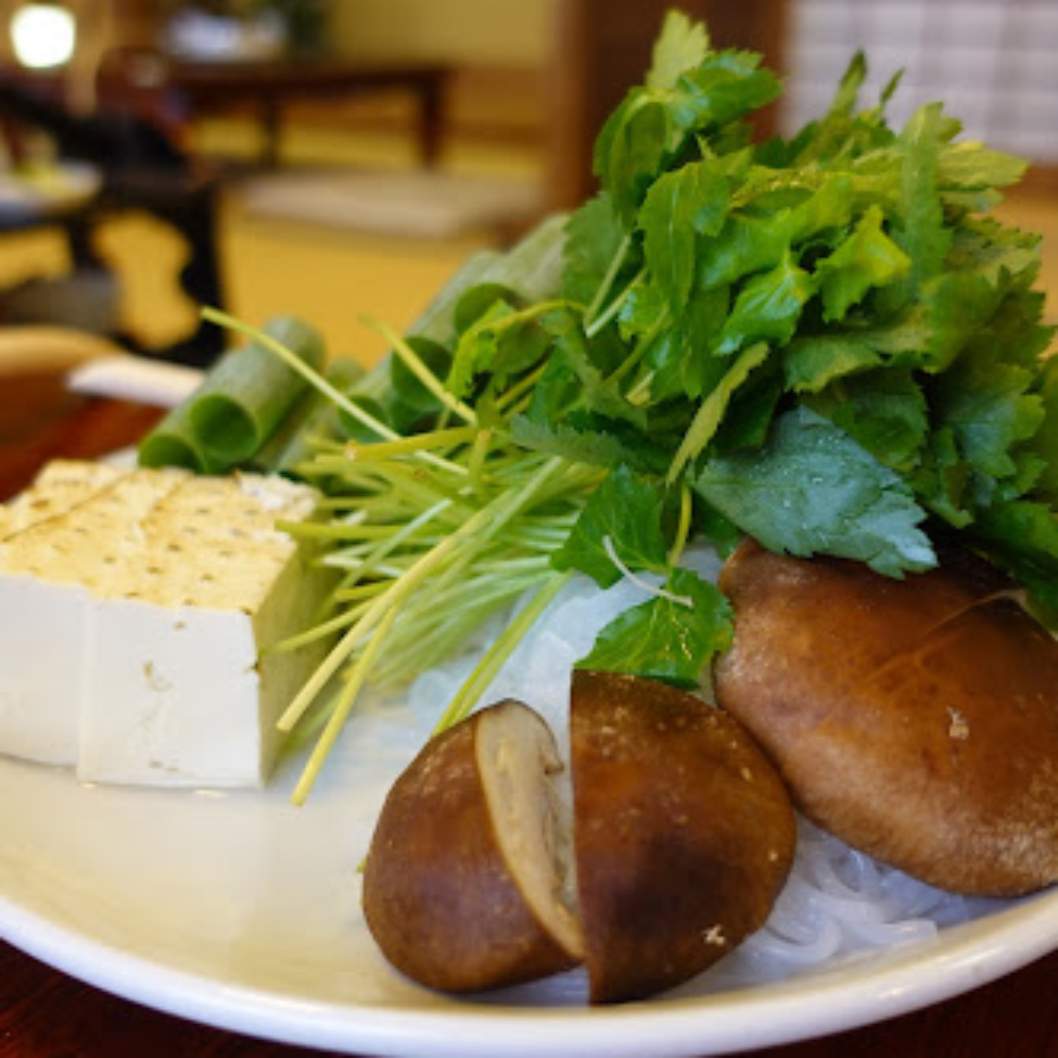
Looking at the shiitake mushroom at (581, 846) and the serving platter, the one further back is the serving platter.
The breadth of the shiitake mushroom at (581, 846) is about 6.7 centimetres.
The distance between the lens and the tofu cube is 31.9 centimetres.
